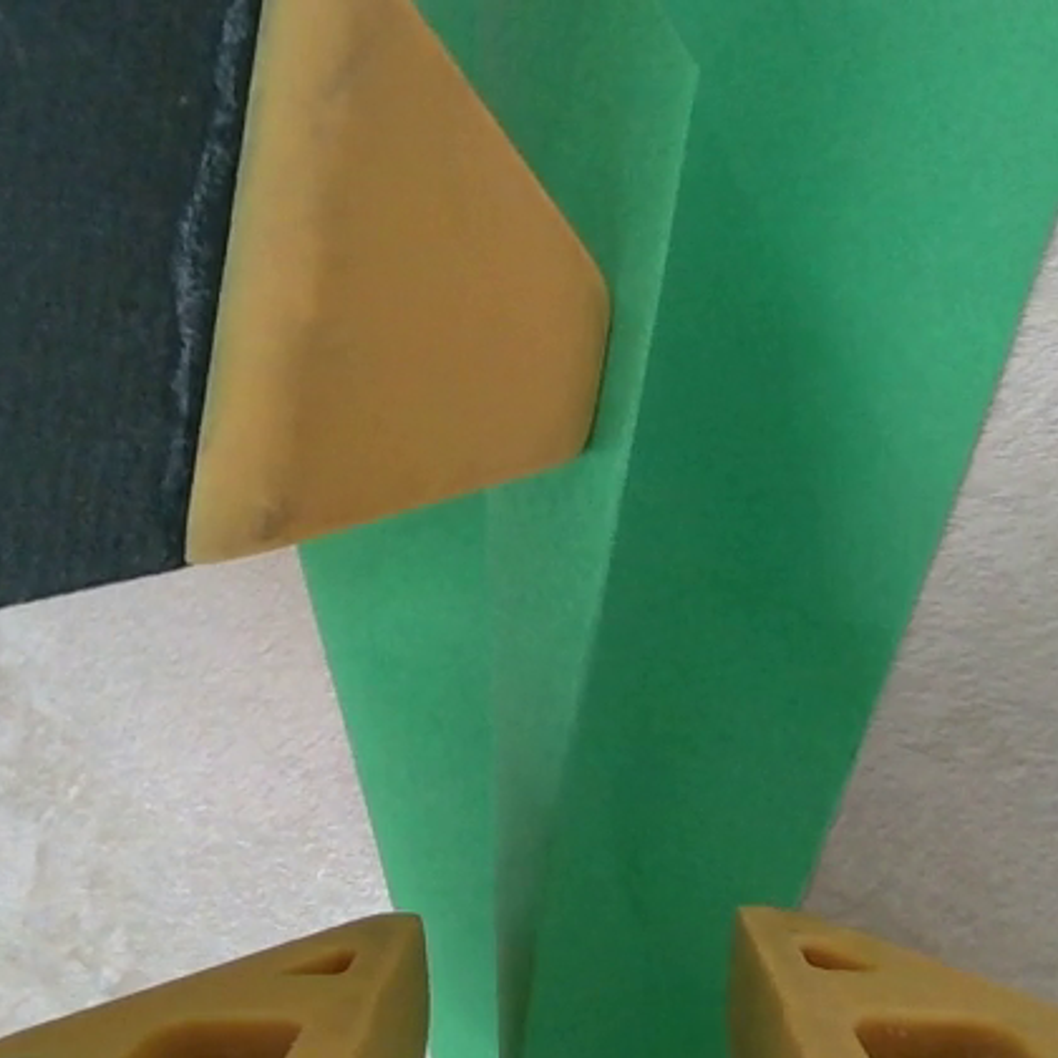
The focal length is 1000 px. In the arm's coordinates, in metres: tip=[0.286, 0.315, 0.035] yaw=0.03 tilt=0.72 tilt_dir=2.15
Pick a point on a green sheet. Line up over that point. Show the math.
Green sheet: pixel (610, 666)
Going straight down, the gripper lands at: (651, 923)
Error right in the image: about -0.003 m
Error up in the image: about 0.028 m
Image right, in the arm's axes = (cos(yaw), sin(yaw)) = (cos(0.03), sin(0.03)) = (1.000, 0.030)
Image up, in the arm's axes = (-sin(yaw), cos(yaw)) = (-0.030, 1.000)
Move = error right * image right + error up * image up = -0.003 * (1.000, 0.030) + 0.028 * (-0.030, 1.000) = (-0.004, 0.028) m
New position = tip + move = (0.286, 0.315) + (-0.004, 0.028) = (0.282, 0.343) m
Length of the move = sqrt((-0.004)^2 + 0.028^2) = 0.028 m
Lined up already (within 0.02 m)? 0.028 >= 0.02, so no
